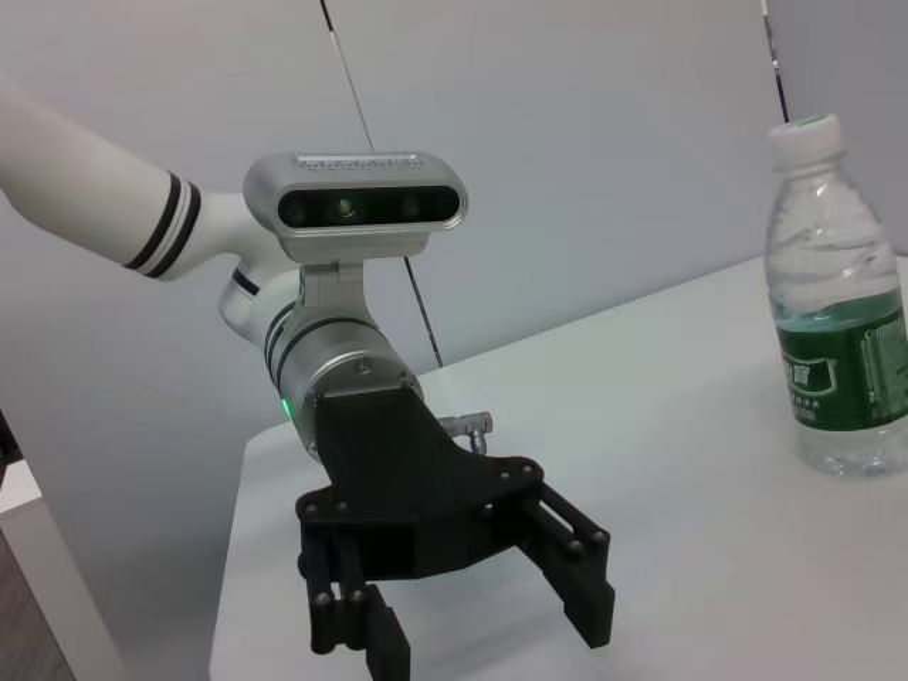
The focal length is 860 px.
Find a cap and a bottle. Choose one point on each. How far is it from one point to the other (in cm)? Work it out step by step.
Cap: at (812, 141), depth ~ 39.3 cm
Bottle: at (830, 258), depth ~ 40.1 cm
Gap across the image ~ 5.4 cm
Depth gap = 40.1 - 39.3 = 0.8 cm
Straight-line distance = sqrt(gap across the image**2 + depth gap**2) = sqrt(5.4**2 + 0.8**2) = 5.5 cm
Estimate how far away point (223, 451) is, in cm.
83.5
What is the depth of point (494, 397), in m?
0.720
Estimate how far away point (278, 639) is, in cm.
46.1
